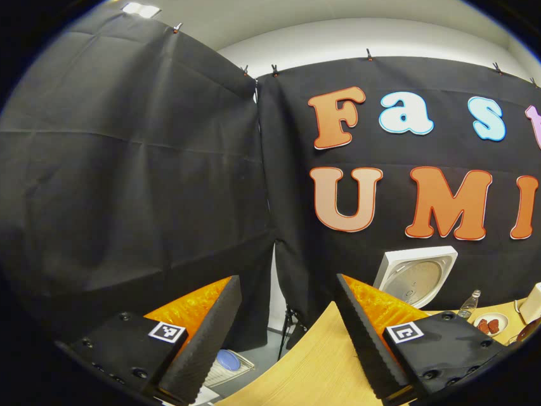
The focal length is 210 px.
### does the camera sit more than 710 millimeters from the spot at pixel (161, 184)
no

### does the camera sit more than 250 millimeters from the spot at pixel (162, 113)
yes

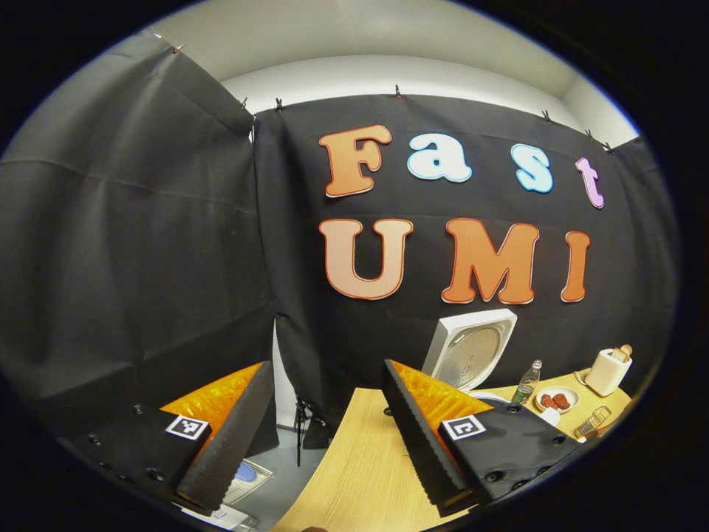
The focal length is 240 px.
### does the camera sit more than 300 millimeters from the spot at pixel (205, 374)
yes

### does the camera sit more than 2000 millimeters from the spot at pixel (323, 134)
no

